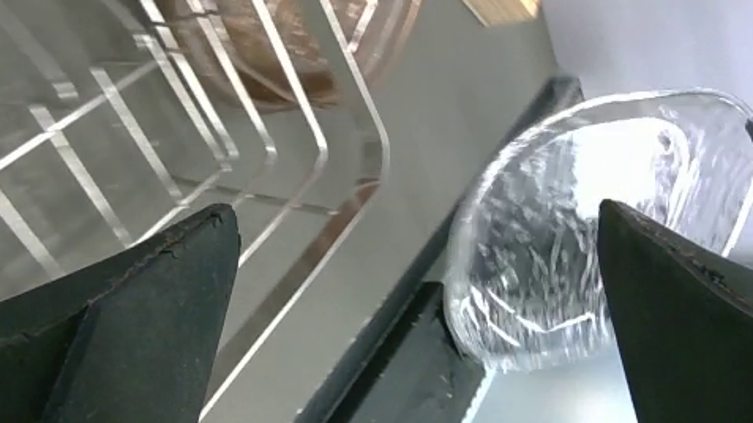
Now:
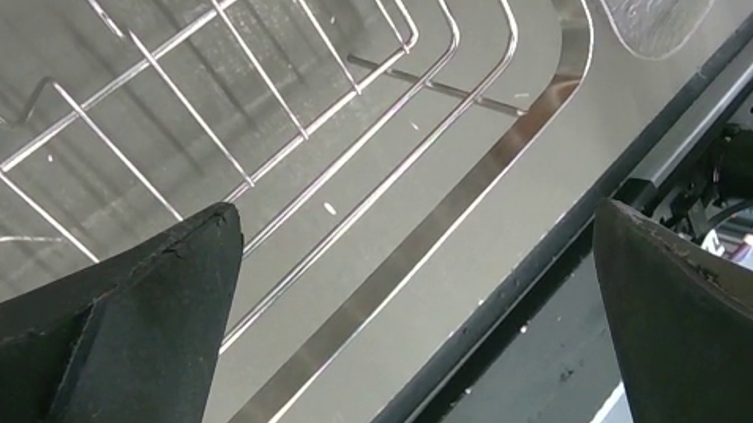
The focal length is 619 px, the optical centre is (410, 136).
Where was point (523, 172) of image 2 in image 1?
[332, 280]
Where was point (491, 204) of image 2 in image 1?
[305, 311]
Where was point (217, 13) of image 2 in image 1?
[46, 137]
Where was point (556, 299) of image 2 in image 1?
[369, 400]
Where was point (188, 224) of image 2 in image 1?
on the gripper
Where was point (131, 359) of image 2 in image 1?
on the gripper
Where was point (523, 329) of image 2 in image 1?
out of view
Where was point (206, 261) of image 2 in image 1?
on the gripper
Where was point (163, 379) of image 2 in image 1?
on the gripper
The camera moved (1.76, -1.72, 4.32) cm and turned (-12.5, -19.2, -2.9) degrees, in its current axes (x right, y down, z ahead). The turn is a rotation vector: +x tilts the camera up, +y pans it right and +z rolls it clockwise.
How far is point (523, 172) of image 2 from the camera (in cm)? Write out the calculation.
In image 1: (332, 280)
Lens distortion: small
Without the rotation = (332, 280) rotated by (12.5, 19.2, 2.9) degrees = (538, 143)
Disparity in y = 143 - 172 = -29 px
Pixels from centre = 143 - 136 = 7 px
Depth = (focal length * move down - pixels from centre * move ahead) / disparity = (619 * (-1.72) - 7 * 4.32) / (-29) = (-1064.68 - 30.24) / (-29) = -1094.92 / (-29) = 37.8 cm
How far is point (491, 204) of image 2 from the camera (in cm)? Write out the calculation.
In image 1: (305, 311)
Lens distortion: small
Without the rotation = (305, 311) rotated by (12.5, 19.2, 2.9) degrees = (510, 170)
Disparity in y = 170 - 204 = -34 px
Pixels from centre = 170 - 136 = 34 px
Depth = (focal length * move down - pixels from centre * move ahead) / disparity = (619 * (-1.72) - 34 * 4.32) / (-34) = (-1064.68 - 146.88) / (-34) = -1211.56 / (-34) = 35.6 cm
